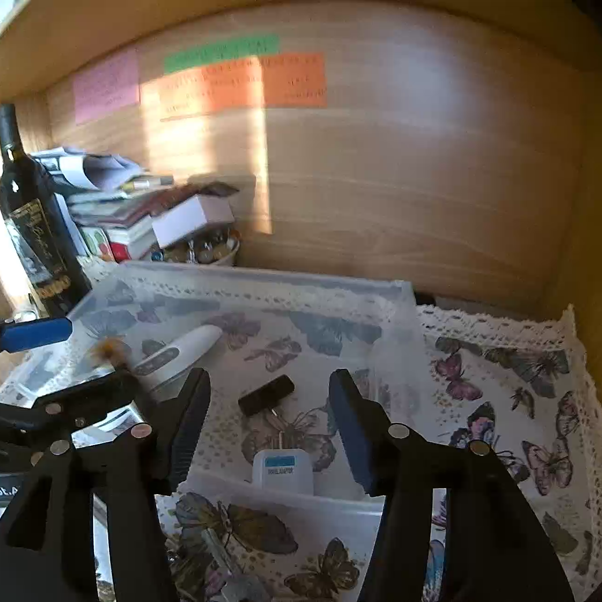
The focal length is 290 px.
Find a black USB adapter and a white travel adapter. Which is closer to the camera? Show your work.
Black USB adapter: pixel (266, 394), depth ≈ 20.5 cm
White travel adapter: pixel (283, 470), depth ≈ 13.0 cm
Depths: 13.0 < 20.5
Closer to the camera: white travel adapter
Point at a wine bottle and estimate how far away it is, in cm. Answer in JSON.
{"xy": [30, 222], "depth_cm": 21.4}
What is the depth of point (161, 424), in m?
0.077
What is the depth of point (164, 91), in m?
0.259
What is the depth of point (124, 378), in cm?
11.6
